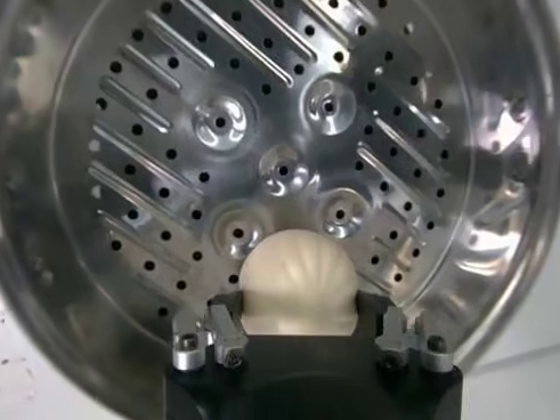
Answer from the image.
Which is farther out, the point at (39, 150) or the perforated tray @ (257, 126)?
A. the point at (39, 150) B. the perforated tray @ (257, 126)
B. the perforated tray @ (257, 126)
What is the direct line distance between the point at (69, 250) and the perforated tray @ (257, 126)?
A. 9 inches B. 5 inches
B. 5 inches
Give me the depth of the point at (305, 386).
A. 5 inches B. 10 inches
A. 5 inches
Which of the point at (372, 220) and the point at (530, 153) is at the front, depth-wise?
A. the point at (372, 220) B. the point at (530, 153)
B. the point at (530, 153)
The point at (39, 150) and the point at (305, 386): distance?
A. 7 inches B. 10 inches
A. 7 inches
